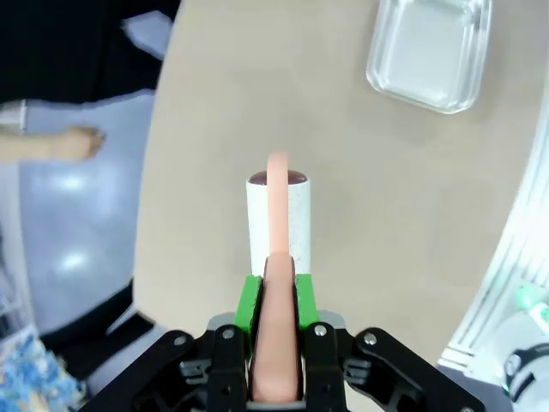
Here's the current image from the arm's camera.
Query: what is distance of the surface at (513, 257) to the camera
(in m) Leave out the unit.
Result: 0.459
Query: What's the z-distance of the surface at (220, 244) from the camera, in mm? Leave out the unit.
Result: 507
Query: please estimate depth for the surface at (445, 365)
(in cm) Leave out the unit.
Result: 54.0
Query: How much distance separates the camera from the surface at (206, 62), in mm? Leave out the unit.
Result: 456
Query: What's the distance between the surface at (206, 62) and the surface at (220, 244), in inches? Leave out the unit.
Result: 11.8
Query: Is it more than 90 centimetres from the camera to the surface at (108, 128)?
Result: Yep.
